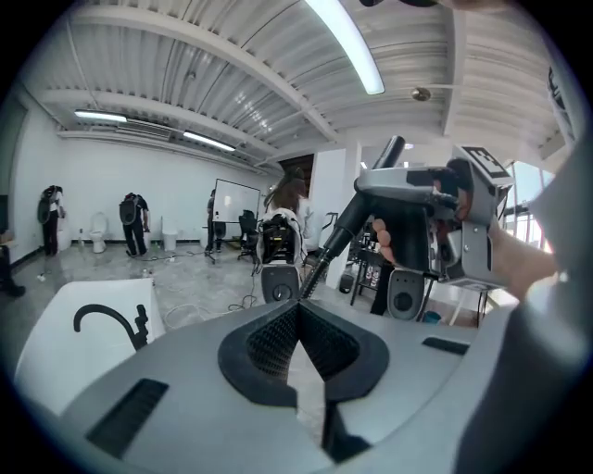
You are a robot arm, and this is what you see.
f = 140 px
Q1. What is the direct line distance between point (x=220, y=116) and point (x=215, y=254)? (Unit: cm) Roughly is fine. Don't use digits.
A1. Two hundred ninety-one centimetres

Q2. Please identify which of point (x=199, y=256) and point (x=211, y=183) is nearest the camera.
A2. Point (x=199, y=256)

Q3. quick q: point (x=247, y=253) under 600 centimetres from the cam?
A3. Yes

Q4. Give me the direct distance from point (x=247, y=253) to point (x=219, y=155). (Unit: cm) Roughly is fine. Don't use digits.
A4. Two hundred eighty-six centimetres

Q5. Find the distance between point (x=377, y=265) and point (x=199, y=256). (Unit: cm) Roughly is fine. Don't use digits.
A5. Three hundred twenty-seven centimetres

